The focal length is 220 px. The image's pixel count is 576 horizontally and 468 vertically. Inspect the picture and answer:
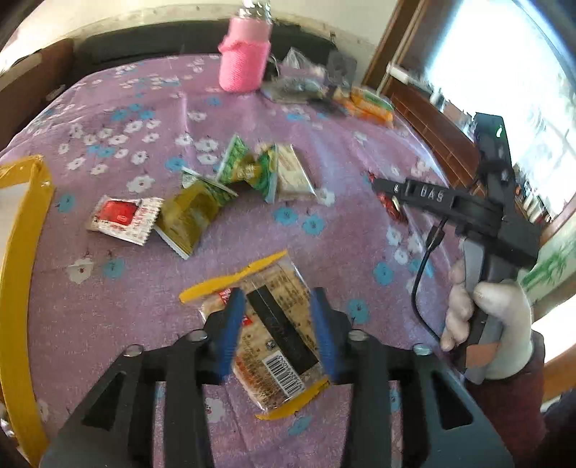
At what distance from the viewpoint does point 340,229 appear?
0.205 m

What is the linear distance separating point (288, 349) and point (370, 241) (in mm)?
138

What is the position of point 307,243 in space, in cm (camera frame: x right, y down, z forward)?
(2.5, 0.6, 18.6)

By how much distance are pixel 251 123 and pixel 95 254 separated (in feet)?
0.783

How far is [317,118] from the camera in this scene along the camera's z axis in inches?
13.01

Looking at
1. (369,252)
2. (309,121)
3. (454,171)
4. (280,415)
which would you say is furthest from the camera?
(454,171)

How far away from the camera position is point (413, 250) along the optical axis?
0.214 meters

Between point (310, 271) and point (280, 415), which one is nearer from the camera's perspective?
point (280, 415)

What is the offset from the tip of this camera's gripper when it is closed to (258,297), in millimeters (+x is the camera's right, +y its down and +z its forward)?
(-11, 3, 0)

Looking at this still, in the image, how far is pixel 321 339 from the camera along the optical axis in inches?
3.44

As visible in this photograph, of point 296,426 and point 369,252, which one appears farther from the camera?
point 369,252

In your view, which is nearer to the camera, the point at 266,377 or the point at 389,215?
the point at 266,377

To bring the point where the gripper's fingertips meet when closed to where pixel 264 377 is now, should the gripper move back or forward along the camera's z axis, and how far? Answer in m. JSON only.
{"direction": "back", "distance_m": 0.027}

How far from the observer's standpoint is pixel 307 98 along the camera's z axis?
37.1cm

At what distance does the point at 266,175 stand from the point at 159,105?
216mm

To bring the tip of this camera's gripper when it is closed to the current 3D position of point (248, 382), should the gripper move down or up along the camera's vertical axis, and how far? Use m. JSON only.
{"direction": "down", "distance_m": 0.044}

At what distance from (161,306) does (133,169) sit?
143mm

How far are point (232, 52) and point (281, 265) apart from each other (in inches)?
13.56

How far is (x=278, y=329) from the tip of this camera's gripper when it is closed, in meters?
0.021

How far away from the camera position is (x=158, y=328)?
0.119 meters

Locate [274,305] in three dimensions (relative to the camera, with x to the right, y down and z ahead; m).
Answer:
(-0.002, 0.042, 0.130)

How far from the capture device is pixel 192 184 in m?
0.156

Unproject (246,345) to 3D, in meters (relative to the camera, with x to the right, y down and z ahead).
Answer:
(-0.018, 0.062, 0.114)

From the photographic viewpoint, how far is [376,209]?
234 mm

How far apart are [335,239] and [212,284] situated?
114 millimetres

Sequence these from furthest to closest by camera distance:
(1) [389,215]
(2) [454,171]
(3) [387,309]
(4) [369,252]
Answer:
(2) [454,171] → (1) [389,215] → (4) [369,252] → (3) [387,309]

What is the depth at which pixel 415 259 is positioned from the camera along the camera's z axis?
207 millimetres
